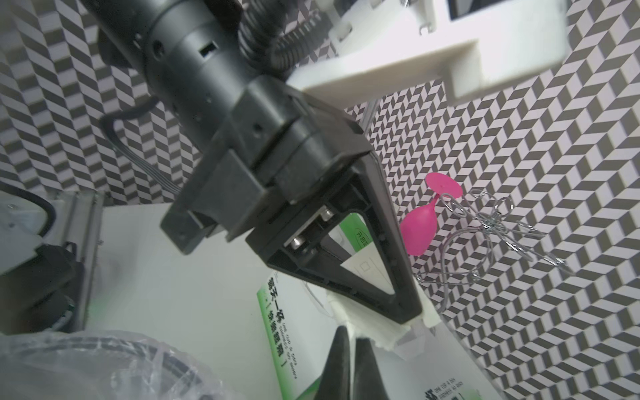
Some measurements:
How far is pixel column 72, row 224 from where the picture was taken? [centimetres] Around 46.9 centimetres.
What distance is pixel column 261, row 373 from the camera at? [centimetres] Around 40.0 centimetres.
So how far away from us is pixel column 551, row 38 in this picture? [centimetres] Around 6.9 centimetres.
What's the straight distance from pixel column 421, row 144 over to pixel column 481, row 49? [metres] Around 0.622 metres.
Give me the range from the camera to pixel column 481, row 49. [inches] Around 2.8 inches.
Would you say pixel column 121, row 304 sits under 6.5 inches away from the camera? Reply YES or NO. NO.
